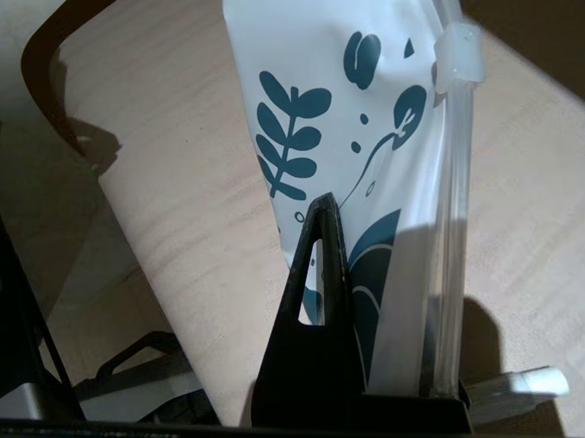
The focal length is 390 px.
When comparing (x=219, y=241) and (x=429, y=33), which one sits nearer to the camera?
(x=429, y=33)

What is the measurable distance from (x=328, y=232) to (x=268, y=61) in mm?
51

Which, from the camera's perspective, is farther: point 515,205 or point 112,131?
point 112,131

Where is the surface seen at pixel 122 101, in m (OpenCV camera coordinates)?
(-0.099, -0.069, 0.233)

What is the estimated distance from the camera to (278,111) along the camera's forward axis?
0.12m

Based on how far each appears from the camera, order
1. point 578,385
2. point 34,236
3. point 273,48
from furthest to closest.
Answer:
1. point 34,236
2. point 578,385
3. point 273,48

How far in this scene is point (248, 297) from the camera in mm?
175

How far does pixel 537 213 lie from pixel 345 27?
0.11 metres

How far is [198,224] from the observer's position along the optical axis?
7.63 inches

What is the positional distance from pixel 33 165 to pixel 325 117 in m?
1.45

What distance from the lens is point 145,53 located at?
0.786 feet

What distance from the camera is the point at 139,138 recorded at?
0.725 ft

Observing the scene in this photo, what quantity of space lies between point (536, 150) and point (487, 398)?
102 millimetres

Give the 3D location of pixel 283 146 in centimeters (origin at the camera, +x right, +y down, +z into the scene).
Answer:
(-0.3, -2.2, 12.1)

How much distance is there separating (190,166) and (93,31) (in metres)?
0.13

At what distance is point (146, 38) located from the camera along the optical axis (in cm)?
24.4

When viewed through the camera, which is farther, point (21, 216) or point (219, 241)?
point (21, 216)

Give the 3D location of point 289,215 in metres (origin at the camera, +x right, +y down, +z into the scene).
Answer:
(-0.001, -0.001, 0.133)

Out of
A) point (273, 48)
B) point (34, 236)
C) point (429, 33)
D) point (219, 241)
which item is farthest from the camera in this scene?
point (34, 236)

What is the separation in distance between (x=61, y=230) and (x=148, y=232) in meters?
1.13

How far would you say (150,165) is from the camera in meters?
0.21

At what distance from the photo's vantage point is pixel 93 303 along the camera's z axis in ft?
3.47

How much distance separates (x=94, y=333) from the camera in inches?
40.52
